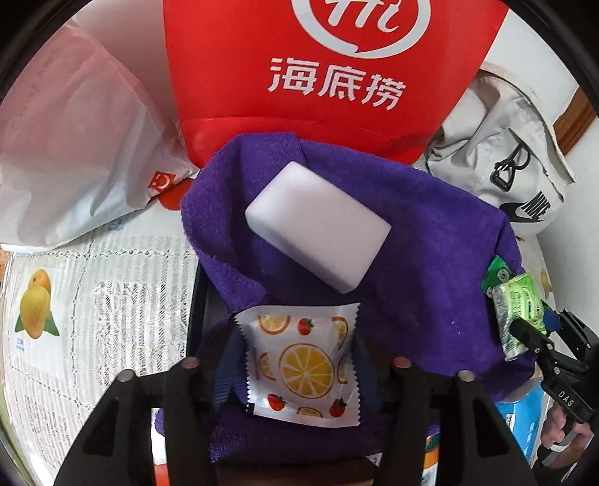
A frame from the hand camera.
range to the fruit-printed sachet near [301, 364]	9.9 centimetres
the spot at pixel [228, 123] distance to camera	14.5 centimetres
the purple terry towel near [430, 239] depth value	19.1 centimetres
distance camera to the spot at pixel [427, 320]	15.8 centimetres
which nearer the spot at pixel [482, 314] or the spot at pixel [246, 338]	the spot at pixel [246, 338]
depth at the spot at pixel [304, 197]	13.8 centimetres
